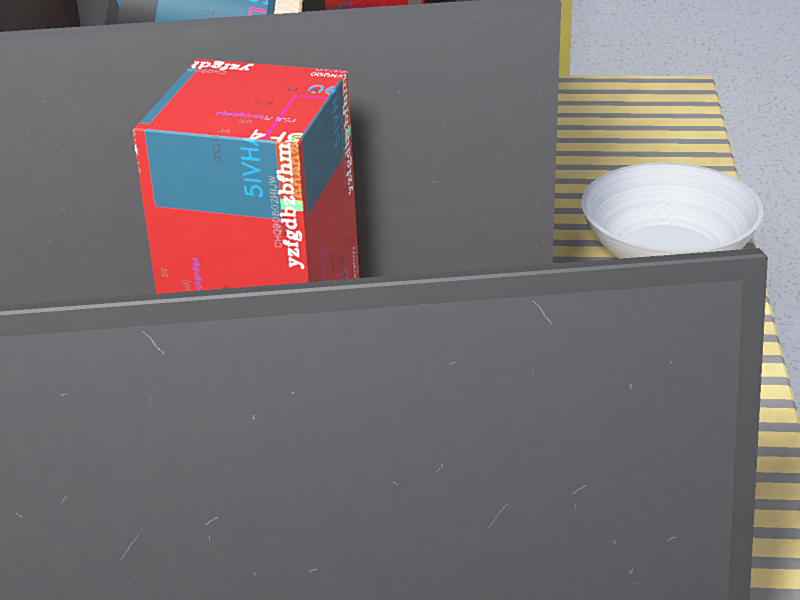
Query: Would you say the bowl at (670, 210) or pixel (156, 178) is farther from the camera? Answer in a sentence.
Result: When the bowl at (670, 210) and pixel (156, 178) are compared by camera distance, the farther is the bowl at (670, 210).
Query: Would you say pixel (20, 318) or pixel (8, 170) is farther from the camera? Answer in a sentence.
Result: When pixel (20, 318) and pixel (8, 170) are compared by camera distance, the farther is pixel (8, 170).
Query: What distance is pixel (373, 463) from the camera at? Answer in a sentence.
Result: The scene depth at pixel (373, 463) is 534 mm.
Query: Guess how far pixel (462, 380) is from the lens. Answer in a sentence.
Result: The scene depth at pixel (462, 380) is 524 mm.
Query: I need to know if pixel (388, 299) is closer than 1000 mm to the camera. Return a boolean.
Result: True
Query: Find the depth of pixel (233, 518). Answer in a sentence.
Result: Relative to the camera, pixel (233, 518) sits at a depth of 537 mm.
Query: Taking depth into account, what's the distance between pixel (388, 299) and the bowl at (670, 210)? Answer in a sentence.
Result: The estimated distance from the bowl at (670, 210) to pixel (388, 299) is 477 mm.
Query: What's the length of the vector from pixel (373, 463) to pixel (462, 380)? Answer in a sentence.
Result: The direct distance between pixel (373, 463) and pixel (462, 380) works out to 46 mm.
